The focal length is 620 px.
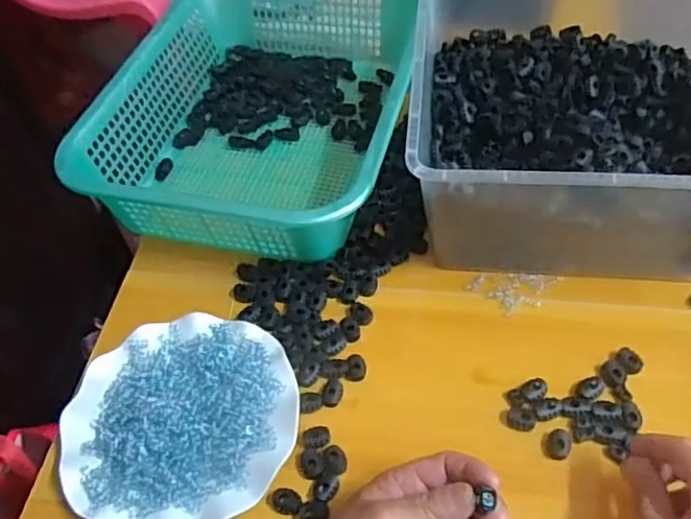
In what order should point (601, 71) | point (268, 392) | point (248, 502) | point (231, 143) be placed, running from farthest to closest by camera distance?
point (231, 143), point (601, 71), point (268, 392), point (248, 502)

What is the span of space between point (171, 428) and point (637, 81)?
539 millimetres

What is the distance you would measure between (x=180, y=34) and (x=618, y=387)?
0.601 meters

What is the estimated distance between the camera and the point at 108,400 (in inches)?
19.69

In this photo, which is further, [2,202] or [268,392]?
[2,202]

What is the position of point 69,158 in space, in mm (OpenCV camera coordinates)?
(-252, -92, 570)

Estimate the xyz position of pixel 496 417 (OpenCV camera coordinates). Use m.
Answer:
(0.119, 0.125, 0.490)

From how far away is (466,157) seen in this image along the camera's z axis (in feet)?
1.970

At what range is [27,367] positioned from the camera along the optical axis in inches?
33.95

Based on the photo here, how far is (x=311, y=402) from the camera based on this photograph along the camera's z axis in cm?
50.2

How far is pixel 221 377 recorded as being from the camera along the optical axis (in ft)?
1.650

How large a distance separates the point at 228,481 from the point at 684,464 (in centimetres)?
30.6

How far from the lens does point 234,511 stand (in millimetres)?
440

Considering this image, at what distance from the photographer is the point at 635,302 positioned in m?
0.546

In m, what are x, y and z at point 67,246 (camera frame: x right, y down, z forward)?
(-0.411, -0.018, 0.918)

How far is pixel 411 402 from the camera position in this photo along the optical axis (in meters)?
0.504

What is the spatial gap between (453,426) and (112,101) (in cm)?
45.3

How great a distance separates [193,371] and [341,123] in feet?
1.123

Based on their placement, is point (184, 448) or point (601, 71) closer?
point (184, 448)

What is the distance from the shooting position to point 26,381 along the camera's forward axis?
0.860 meters

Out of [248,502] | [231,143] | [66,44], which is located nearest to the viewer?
[248,502]

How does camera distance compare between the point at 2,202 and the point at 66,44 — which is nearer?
the point at 2,202

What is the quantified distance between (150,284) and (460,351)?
30.6cm
